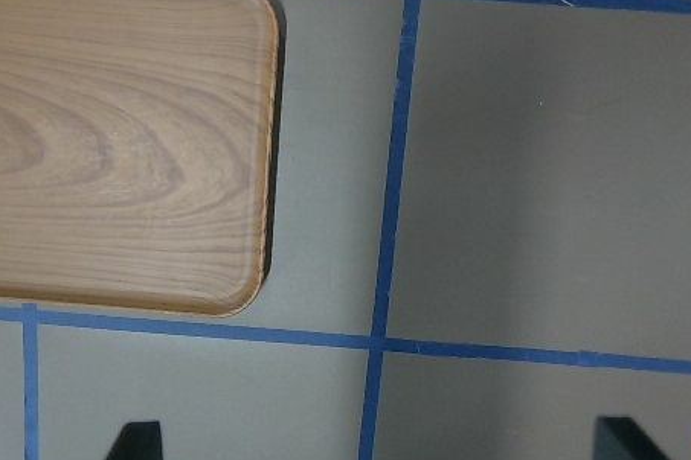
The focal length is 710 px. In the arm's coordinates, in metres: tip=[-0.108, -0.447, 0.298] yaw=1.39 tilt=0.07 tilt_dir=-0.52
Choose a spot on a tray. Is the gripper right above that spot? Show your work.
Tray: pixel (40, 128)
Where the gripper would land: (350, 187)
Offset right in the picture ≈ -0.202 m
Offset up in the picture ≈ 0.044 m
Picture right, in the arm's axes = (cos(yaw), sin(yaw)) = (cos(1.39), sin(1.39)) = (0.180, 0.984)
Picture up, in the arm's axes = (-sin(yaw), cos(yaw)) = (-0.984, 0.180)
Move = offset right · picture right + offset up · picture up = -0.202 · (0.180, 0.984) + 0.044 · (-0.984, 0.180) = (-0.080, -0.191) m
New position = tip + move = (-0.108, -0.447) + (-0.080, -0.191) = (-0.188, -0.638) m
Length of the move = √((-0.080)² + (-0.191)²) = 0.207 m
Lined up (within 0.02 m)? 0.207 ≥ 0.02, so no
